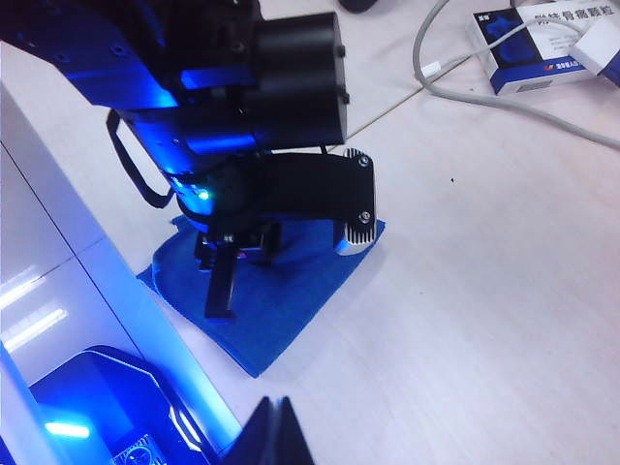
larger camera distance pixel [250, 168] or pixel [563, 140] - Pixel [563, 140].
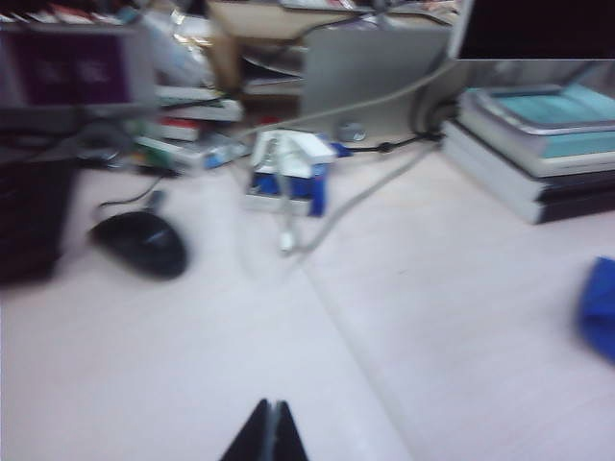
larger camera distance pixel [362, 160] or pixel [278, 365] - Pixel [362, 160].
